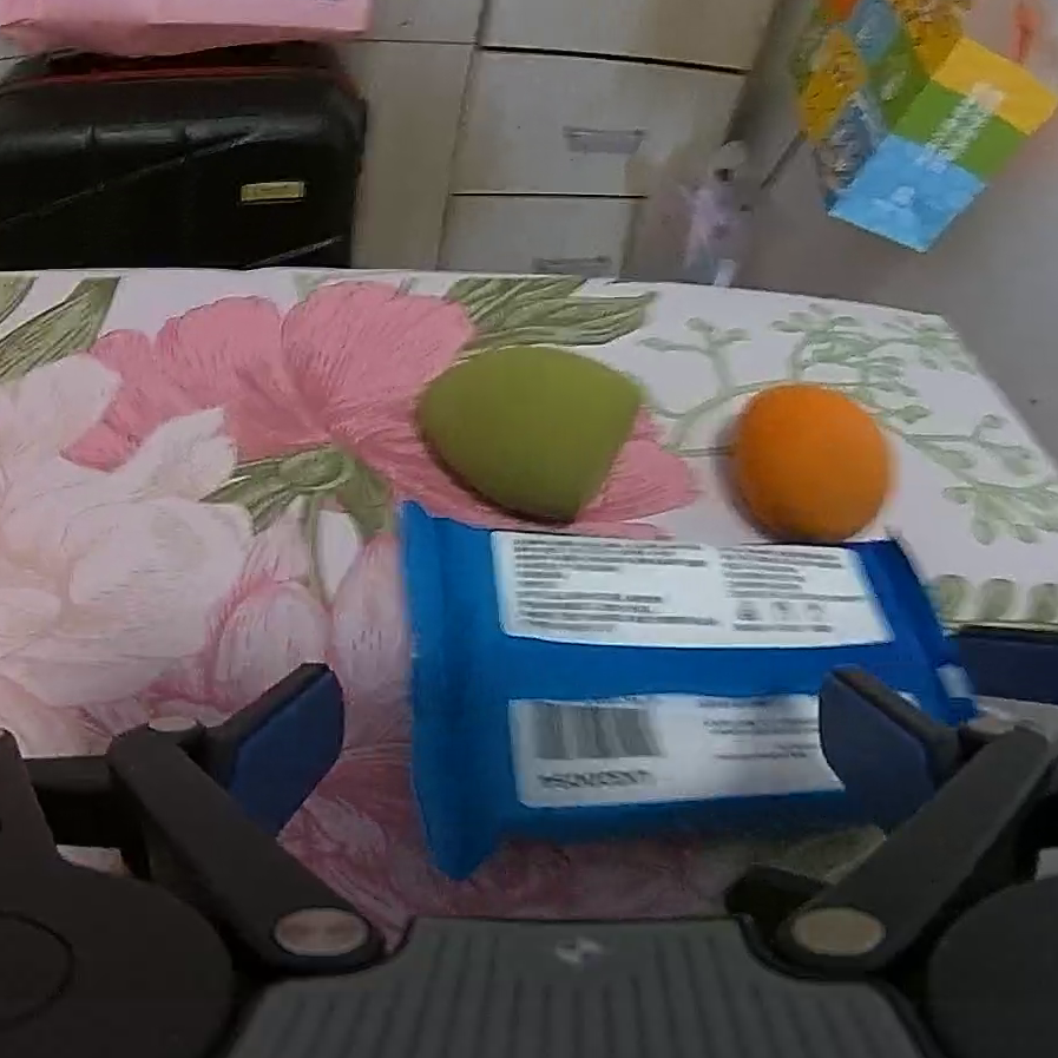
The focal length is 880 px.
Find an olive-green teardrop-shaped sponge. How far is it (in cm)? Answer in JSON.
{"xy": [529, 432], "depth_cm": 19.9}
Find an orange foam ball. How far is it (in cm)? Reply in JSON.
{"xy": [812, 461], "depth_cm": 21.8}
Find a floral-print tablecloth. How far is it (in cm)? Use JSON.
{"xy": [69, 547], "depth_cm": 17.6}
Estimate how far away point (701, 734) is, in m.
0.17
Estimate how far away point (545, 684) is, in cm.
16.4
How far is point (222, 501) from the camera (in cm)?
19.7
